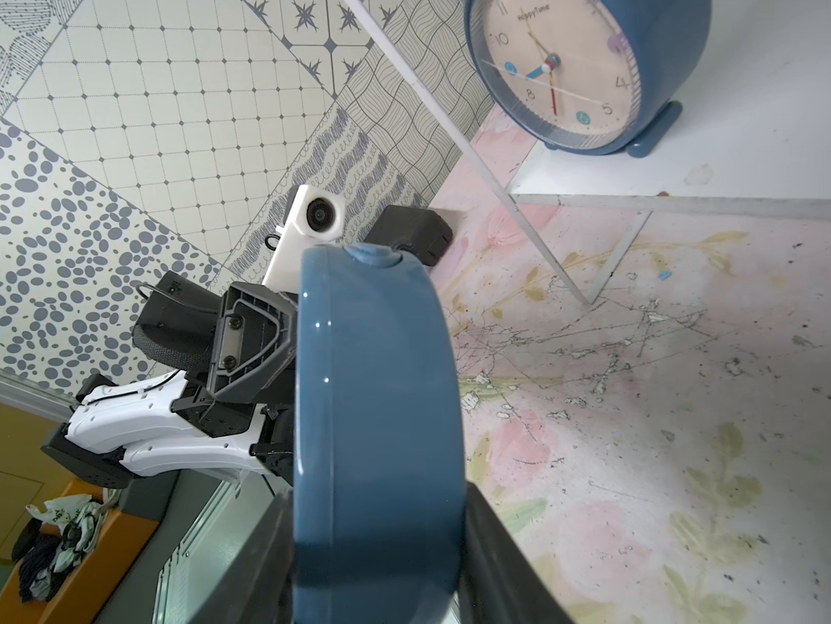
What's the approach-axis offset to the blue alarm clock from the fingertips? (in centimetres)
15.8 cm

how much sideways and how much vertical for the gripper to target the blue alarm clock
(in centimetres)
Right by 11.1 cm, up by 11.1 cm

